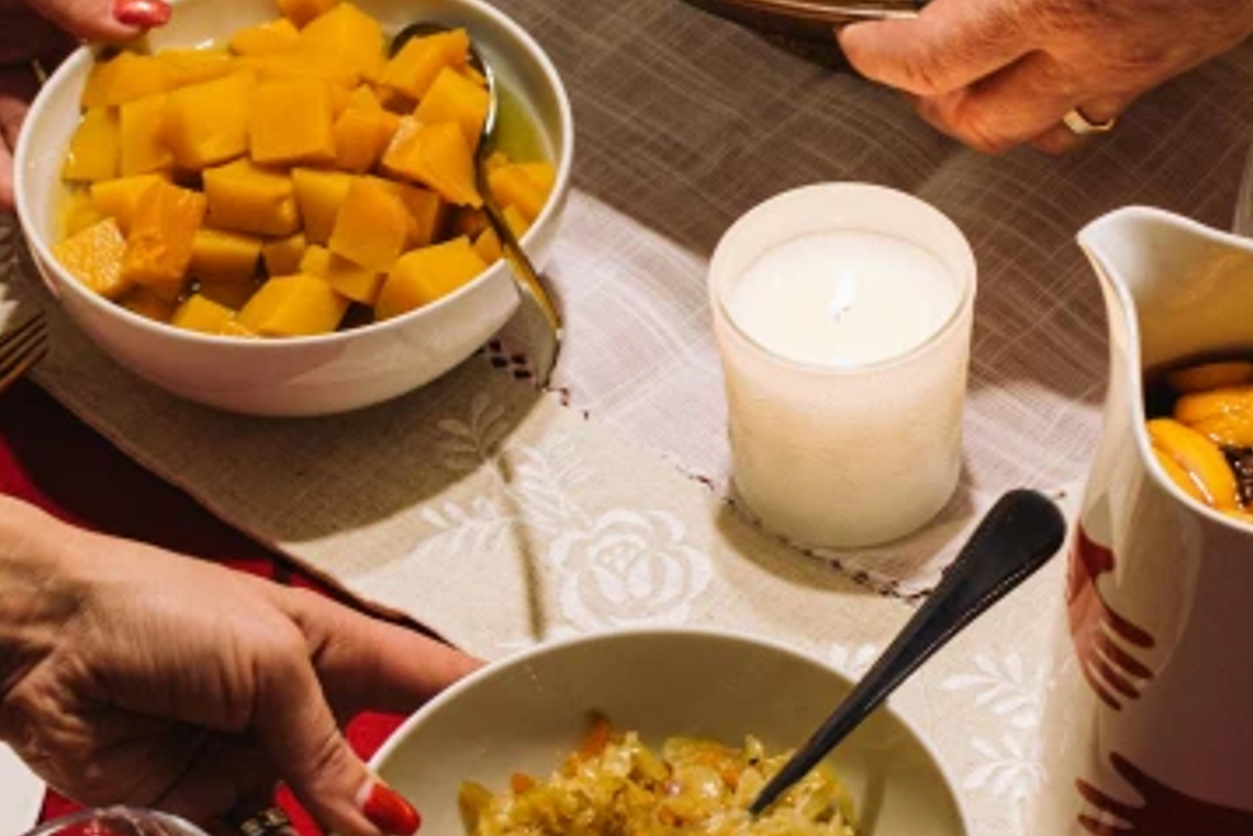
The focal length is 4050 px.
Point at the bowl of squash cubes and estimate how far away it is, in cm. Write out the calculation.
Location: (295, 187)
Endpoints: (29, 243), (568, 131)
Apparent span = √((568 − 29)² + (243 − 131)²) = 551 px
True span ≈ 16.8 cm
Depth = focal length × true span ÷ apparent span = 4050 × 16.8 ÷ 551 = 123.5 cm
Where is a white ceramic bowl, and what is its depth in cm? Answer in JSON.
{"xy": [537, 739], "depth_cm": 111.5}
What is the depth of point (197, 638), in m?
1.081
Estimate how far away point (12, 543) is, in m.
1.091
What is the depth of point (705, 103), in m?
1.371
